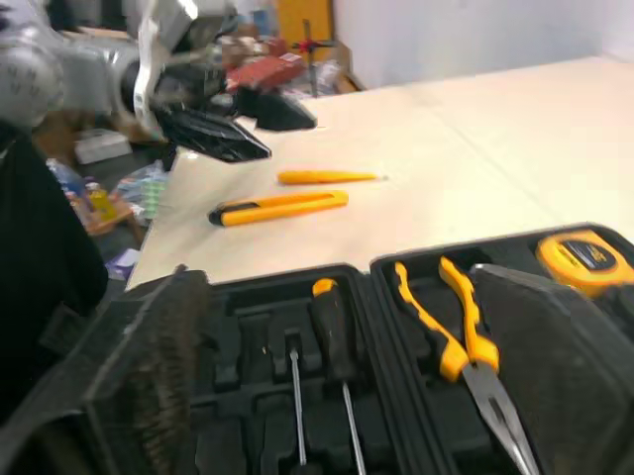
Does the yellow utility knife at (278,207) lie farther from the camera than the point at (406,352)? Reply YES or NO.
YES.

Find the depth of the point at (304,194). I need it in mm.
Maybe 396 mm.

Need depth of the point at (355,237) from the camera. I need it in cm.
Close to 35.3 cm.

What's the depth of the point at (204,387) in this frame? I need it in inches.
Somewhere near 9.2 in.

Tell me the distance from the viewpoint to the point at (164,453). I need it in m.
I'd say 0.066 m.

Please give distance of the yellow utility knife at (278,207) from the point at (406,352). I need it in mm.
It's about 209 mm.

